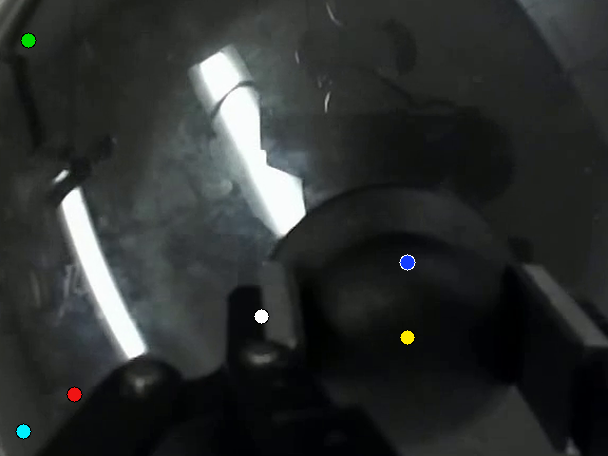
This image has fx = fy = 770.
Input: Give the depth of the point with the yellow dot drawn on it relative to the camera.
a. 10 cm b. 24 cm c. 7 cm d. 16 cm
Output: d
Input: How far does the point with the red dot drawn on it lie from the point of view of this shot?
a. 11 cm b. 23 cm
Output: b
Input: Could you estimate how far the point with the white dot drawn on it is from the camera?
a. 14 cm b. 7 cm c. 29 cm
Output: a
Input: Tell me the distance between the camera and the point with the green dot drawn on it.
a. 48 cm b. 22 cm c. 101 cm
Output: b
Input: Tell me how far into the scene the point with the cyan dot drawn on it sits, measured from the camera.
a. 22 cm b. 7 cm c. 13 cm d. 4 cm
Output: a
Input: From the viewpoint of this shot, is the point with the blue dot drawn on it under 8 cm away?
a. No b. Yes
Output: a
